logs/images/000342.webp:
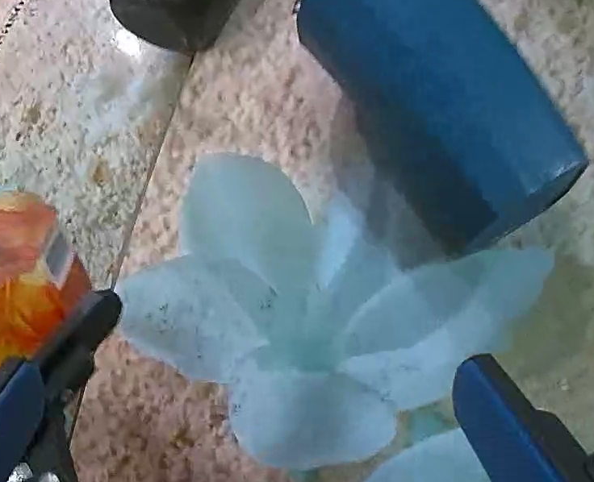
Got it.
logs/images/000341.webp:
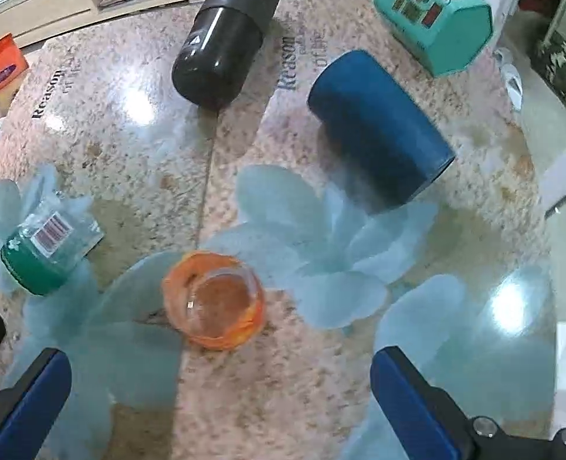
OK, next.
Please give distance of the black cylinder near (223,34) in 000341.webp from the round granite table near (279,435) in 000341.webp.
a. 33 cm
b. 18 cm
a. 33 cm

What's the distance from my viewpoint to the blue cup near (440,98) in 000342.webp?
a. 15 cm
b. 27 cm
a. 15 cm

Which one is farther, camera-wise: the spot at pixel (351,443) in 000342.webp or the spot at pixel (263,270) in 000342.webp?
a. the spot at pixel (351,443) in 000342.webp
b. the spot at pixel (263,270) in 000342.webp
b. the spot at pixel (263,270) in 000342.webp

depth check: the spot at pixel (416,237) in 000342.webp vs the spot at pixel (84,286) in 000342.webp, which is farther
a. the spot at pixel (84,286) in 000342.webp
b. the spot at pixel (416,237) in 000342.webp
b. the spot at pixel (416,237) in 000342.webp

